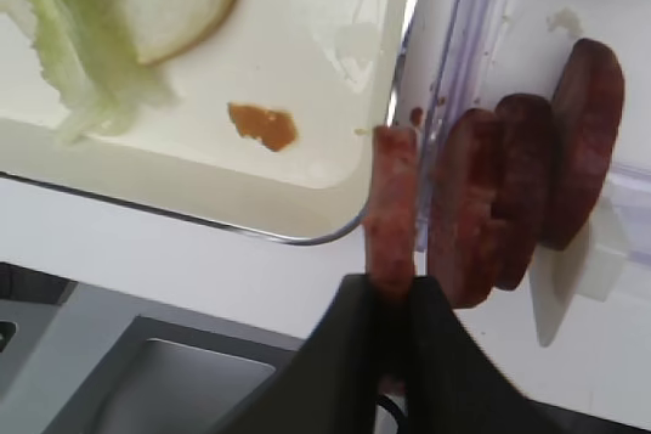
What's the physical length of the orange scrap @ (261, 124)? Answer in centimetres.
2.5 cm
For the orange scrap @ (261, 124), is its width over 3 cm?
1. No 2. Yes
1
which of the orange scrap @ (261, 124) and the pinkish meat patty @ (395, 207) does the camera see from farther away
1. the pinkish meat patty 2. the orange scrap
2
